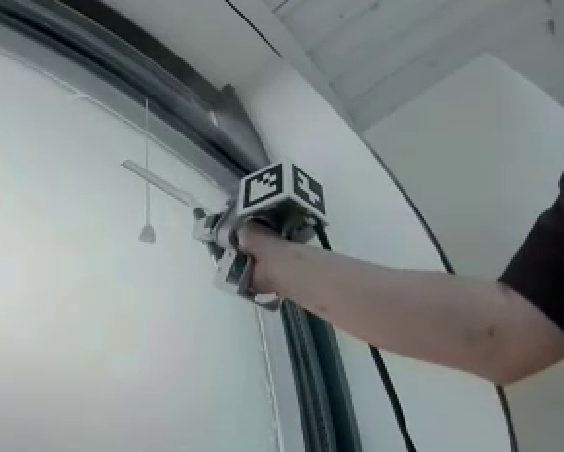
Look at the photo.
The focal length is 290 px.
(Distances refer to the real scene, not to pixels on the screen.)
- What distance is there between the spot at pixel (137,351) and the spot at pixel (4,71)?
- 20.7 inches.
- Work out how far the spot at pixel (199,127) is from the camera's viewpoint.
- 25.1 inches.
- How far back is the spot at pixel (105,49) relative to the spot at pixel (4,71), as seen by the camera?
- 4.5 inches.
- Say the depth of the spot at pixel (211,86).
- 48.6 inches.
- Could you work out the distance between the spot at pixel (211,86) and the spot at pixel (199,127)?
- 28.0 inches.
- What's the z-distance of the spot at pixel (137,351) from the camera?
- 11.0 inches.
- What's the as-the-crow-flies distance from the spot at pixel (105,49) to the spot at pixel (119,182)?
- 10.5 inches.
